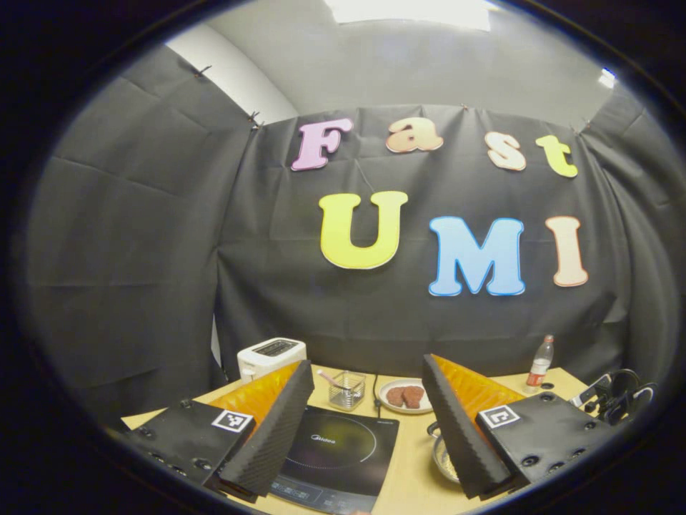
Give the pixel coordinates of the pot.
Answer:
(441, 458)

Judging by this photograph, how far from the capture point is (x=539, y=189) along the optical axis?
64.5 centimetres

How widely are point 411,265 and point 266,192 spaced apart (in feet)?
2.51

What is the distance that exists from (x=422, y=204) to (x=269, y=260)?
2.197 ft

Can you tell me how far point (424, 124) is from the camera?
0.85m

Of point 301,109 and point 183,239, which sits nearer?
point 183,239

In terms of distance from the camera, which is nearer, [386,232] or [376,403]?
[376,403]

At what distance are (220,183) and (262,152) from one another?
305 millimetres

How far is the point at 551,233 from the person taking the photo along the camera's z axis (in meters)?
0.61

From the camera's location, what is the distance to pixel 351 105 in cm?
207.8

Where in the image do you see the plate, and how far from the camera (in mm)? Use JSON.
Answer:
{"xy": [386, 395], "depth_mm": 585}

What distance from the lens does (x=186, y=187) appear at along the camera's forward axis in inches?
30.83

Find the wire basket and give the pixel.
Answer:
[346, 390]

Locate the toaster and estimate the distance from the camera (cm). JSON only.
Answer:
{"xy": [271, 353], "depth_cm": 58.5}

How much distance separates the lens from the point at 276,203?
0.99 meters

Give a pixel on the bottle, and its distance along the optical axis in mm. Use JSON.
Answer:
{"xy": [541, 363], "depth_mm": 437}

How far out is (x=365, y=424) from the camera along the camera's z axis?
15.08 inches

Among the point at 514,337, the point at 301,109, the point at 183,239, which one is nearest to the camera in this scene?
the point at 514,337

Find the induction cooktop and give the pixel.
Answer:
(339, 458)

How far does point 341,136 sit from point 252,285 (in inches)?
34.90

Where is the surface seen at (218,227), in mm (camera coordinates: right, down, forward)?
(-605, -166, 982)

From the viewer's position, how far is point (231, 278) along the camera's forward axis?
3.194 feet

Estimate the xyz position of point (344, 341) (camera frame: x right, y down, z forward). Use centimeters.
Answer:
(0.0, 36.0, 81.1)
